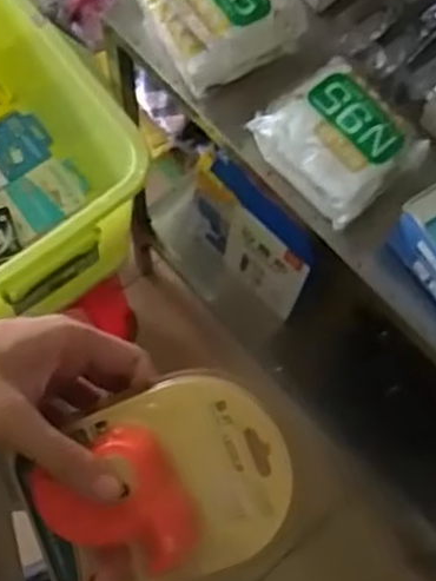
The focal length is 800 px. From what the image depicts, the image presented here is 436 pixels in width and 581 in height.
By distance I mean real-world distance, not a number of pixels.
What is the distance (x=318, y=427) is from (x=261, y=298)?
31.1 centimetres

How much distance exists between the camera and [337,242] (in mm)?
870

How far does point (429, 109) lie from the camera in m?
0.868

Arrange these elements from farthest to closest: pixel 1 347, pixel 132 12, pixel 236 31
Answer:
pixel 132 12
pixel 236 31
pixel 1 347

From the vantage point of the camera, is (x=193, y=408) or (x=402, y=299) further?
(x=402, y=299)

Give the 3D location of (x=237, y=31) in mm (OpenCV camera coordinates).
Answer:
(18, -256, 834)

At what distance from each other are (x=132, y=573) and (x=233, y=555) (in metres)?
0.058

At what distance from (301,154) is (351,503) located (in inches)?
34.42

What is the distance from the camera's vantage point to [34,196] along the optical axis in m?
1.323

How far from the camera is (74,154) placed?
1.355m

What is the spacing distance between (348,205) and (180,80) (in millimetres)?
240

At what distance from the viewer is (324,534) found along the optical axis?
1490mm

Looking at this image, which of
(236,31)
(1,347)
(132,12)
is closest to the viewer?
(1,347)

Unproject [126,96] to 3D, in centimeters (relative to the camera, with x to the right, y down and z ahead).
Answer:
(-15.1, -31.5, 134.6)

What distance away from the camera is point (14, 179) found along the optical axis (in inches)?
52.58

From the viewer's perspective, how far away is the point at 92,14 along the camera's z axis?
169.5cm

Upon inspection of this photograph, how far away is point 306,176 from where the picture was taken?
0.827 meters

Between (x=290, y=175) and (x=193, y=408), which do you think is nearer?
(x=193, y=408)

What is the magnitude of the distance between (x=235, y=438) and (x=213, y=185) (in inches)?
33.45

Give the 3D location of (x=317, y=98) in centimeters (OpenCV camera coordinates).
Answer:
(9.9, -19.1, 83.8)

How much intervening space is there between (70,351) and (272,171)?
49.5 cm

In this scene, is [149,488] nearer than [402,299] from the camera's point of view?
Yes

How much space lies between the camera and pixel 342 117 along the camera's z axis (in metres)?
0.827
